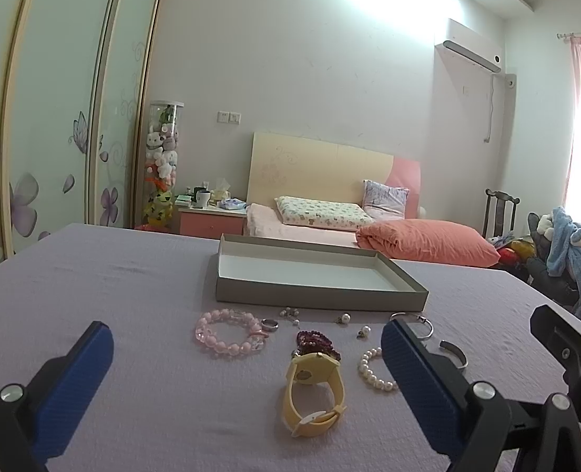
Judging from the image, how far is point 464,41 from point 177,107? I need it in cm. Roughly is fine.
268 cm
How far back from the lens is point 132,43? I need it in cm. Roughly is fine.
165 cm
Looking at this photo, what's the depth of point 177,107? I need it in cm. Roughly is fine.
209 cm
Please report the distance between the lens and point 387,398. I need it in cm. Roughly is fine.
28 cm
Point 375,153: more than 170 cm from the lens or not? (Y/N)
Y
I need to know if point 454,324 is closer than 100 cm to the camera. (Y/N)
Y
